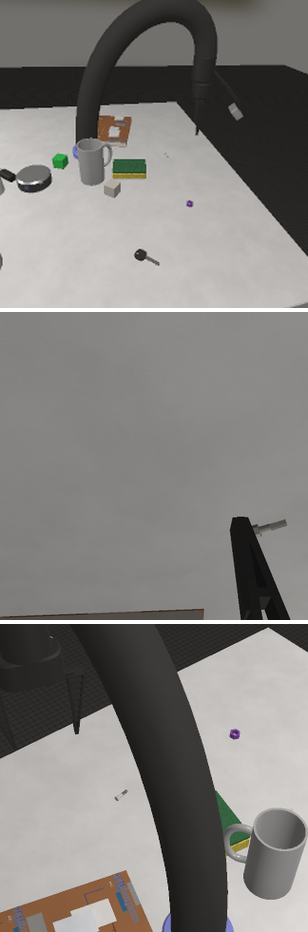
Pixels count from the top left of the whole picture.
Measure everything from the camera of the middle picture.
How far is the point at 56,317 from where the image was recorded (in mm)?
138

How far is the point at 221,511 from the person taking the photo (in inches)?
8.81

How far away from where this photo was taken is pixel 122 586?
0.990 feet

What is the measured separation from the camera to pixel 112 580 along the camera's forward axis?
294mm

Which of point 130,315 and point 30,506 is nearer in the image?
point 130,315

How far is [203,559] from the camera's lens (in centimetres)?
26.7

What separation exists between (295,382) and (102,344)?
0.09m

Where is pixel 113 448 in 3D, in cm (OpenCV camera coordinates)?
(-2.2, -0.9, 18.7)

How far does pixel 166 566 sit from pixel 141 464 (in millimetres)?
115

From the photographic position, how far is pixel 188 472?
19.9 centimetres

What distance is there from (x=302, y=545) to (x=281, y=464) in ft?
0.30

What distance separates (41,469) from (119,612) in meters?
0.20

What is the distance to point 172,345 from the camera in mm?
145

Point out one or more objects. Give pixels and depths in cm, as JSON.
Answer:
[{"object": "bolt", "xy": [268, 527], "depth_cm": 22.7}]

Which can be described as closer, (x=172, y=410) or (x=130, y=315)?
(x=130, y=315)

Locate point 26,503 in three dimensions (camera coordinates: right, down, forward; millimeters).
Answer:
(-80, 24, 222)

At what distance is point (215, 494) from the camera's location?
21.2 cm
